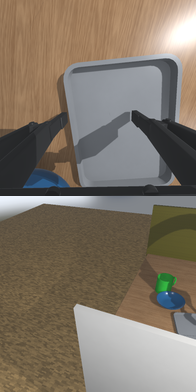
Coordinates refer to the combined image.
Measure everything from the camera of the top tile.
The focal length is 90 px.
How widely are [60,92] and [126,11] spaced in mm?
143

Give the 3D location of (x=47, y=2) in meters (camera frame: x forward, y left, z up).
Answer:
(0.111, 0.066, 0.125)

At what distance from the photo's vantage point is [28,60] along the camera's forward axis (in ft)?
0.406

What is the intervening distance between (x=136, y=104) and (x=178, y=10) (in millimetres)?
132

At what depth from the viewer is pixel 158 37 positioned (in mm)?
116

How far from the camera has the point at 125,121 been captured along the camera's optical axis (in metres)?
0.134

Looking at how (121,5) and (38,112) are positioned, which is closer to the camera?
(121,5)

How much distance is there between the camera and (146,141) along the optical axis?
0.459 feet

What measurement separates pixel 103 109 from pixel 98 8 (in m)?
0.136

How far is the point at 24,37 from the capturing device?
119mm

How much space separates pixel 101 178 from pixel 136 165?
6.8cm

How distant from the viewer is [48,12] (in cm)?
11.3

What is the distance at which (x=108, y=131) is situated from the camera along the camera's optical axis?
0.138 meters

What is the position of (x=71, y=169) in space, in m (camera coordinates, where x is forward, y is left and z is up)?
(0.155, 0.048, -0.129)

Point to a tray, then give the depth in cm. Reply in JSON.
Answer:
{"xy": [109, 117], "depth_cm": 13.4}

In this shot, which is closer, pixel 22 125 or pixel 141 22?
pixel 141 22

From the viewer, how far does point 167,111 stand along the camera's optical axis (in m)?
0.131
